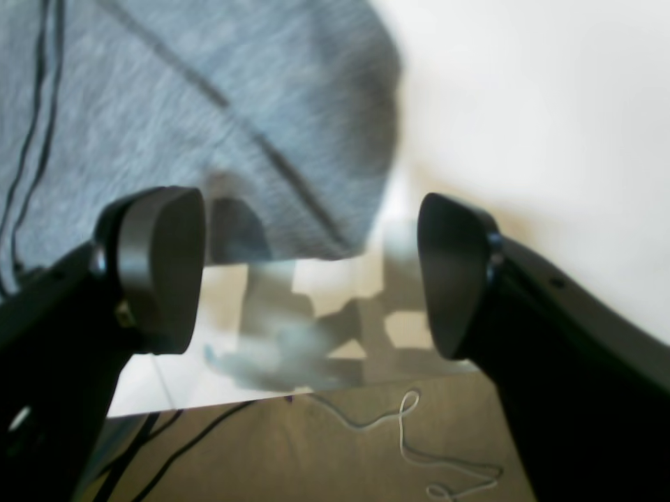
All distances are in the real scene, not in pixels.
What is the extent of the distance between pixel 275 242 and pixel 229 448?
1158 mm

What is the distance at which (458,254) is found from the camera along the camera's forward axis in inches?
3.49

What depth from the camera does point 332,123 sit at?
6.00 inches

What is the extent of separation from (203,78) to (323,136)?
0.05 m

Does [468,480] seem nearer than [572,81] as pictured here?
No

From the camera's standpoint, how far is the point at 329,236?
0.17m

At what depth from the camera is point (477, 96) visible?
0.15 m

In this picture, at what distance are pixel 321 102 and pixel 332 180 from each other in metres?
0.03

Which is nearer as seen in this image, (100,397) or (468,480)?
(100,397)

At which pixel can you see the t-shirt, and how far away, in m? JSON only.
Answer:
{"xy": [195, 105], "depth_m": 0.150}

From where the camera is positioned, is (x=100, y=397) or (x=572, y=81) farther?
(x=572, y=81)

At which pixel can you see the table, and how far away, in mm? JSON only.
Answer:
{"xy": [558, 139], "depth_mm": 151}

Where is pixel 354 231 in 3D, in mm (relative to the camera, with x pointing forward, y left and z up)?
(164, -8, 8)

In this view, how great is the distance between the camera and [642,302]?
0.545 feet

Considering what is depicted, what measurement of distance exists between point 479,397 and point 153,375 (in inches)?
38.92

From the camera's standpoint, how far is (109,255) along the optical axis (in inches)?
2.84

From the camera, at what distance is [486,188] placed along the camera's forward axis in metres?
0.16

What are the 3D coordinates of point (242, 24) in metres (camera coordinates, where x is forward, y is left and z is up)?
(0.143, 0.035, 0.086)

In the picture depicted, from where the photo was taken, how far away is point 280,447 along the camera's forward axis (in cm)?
109.7
